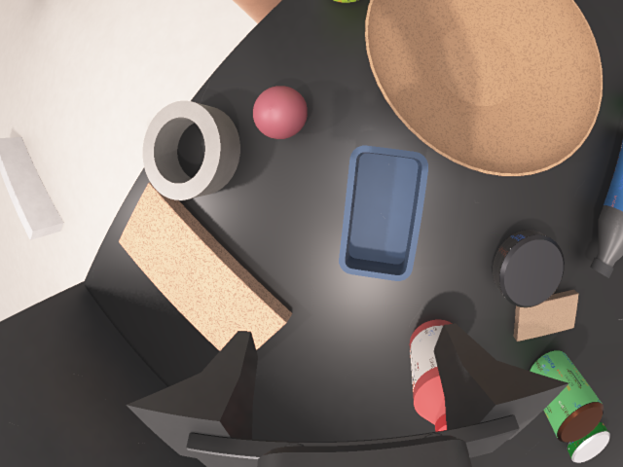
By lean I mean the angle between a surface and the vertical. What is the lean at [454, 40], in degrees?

90°

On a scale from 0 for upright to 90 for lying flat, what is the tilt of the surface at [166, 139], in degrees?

0°

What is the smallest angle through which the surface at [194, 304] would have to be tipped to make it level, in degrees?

0°

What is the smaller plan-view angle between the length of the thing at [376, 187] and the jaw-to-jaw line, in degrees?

84°

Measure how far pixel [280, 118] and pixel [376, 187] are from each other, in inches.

5 inches

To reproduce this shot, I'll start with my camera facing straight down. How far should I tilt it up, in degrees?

19°

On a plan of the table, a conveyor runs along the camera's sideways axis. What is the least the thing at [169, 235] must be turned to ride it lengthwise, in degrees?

42°

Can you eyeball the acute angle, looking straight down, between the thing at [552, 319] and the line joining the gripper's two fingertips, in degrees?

10°

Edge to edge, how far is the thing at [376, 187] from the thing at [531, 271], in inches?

4 inches

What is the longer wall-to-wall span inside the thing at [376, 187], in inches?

5 inches

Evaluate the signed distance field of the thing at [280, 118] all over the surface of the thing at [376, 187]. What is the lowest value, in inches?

2 inches

